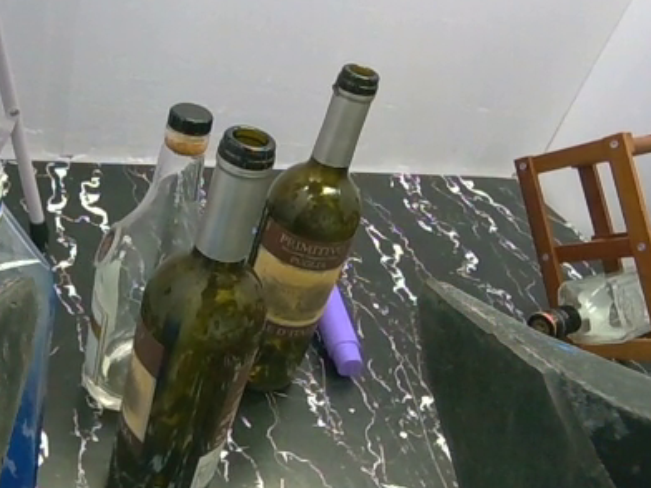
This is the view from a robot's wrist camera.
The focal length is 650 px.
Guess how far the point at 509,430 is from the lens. Around 0.109 meters.
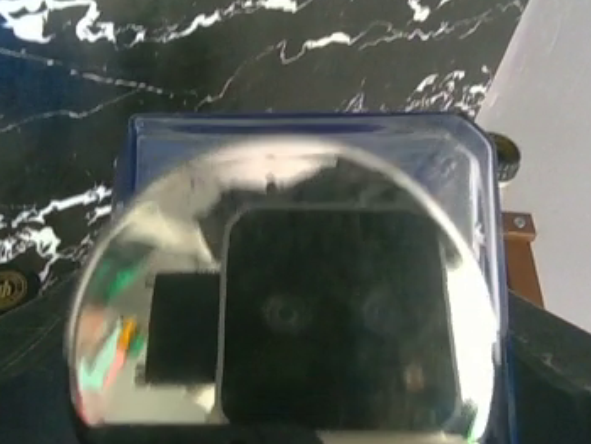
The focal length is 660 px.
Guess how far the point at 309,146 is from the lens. Around 0.095 meters.
